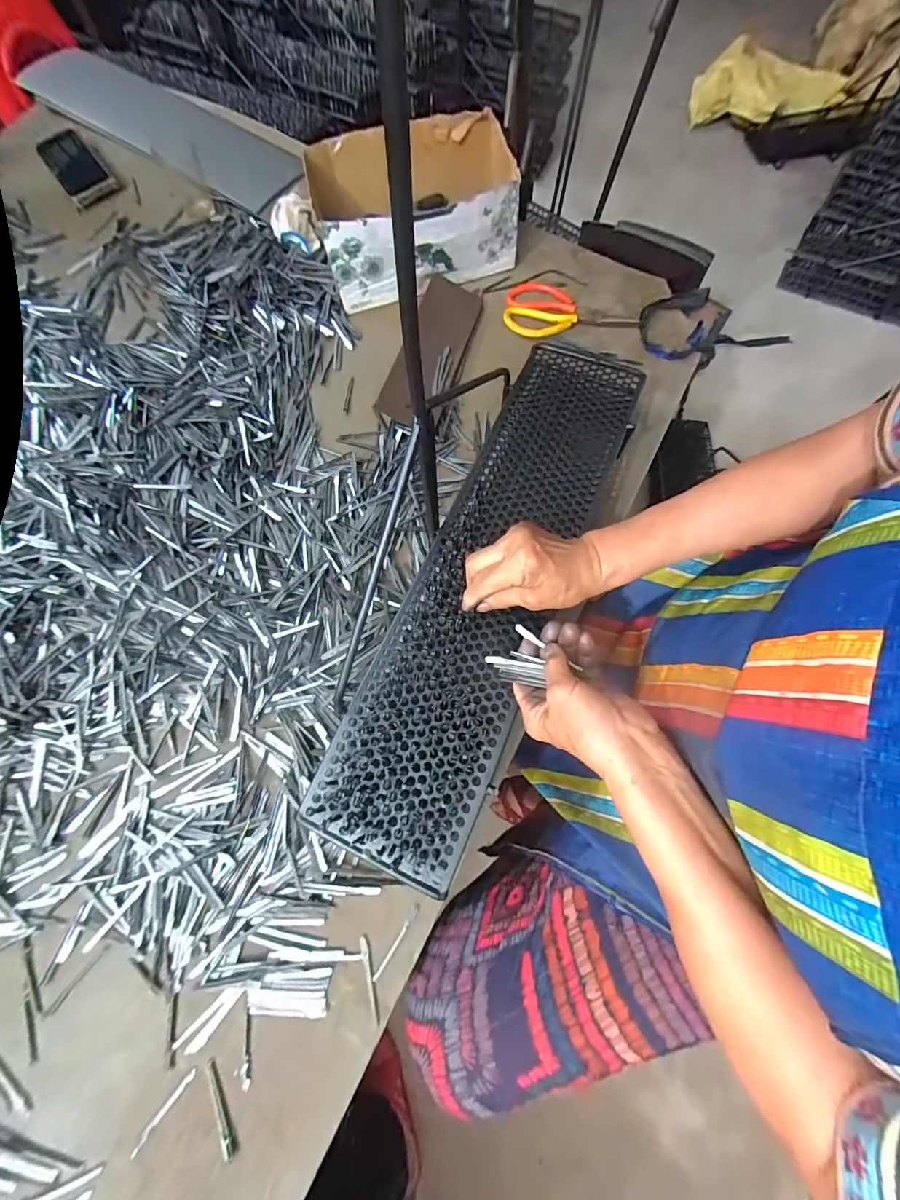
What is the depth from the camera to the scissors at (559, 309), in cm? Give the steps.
Opposite edges: (511, 332), (637, 318)
Real span parallel to the image plane ≈ 19.2 cm
Apparent span = √((637 - 511)² + (332 - 318)²) = 127 px
Focal length ≈ 420 px
Depth = focal length × real span / apparent span = 420 × 19.2 / 127 = 63.5 cm
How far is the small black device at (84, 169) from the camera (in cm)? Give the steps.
Opposite edges: (52, 135), (102, 200)
Real span parallel to the image plane ≈ 14.2 cm
Apparent span = √((102 - 52)² + (200 - 135)²) = 82 px
Depth = focal length × real span / apparent span = 420 × 14.2 / 82 = 72.7 cm
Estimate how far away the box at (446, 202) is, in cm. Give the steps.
Opposite edges: (324, 230), (520, 178)
Real span parallel to the image plane ≈ 30.4 cm
Apparent span = √((520 - 324)² + (230 - 178)²) = 203 px
Depth = focal length × real span / apparent span = 420 × 30.4 / 203 = 62.9 cm
